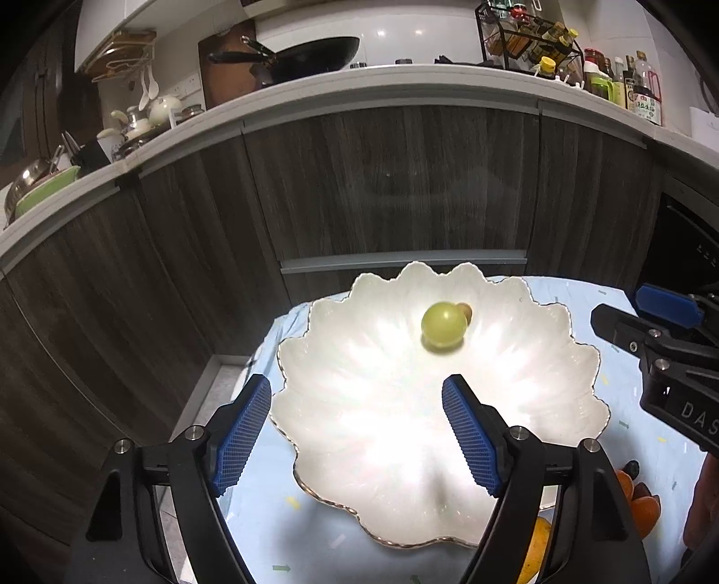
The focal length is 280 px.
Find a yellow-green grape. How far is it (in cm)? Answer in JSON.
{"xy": [443, 328], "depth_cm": 26.3}
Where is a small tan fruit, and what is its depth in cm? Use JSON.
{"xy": [465, 311], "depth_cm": 28.1}
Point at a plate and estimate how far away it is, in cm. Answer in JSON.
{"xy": [360, 405], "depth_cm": 25.0}
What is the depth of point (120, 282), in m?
0.507
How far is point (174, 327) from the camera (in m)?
0.720
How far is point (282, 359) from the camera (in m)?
0.226
